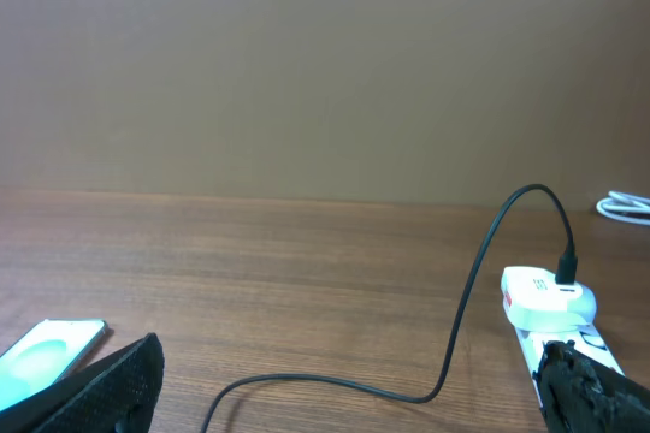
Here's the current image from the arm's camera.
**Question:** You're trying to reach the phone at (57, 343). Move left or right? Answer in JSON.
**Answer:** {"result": "left"}

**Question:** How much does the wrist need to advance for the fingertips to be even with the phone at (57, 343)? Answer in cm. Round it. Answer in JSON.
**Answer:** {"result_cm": 19}

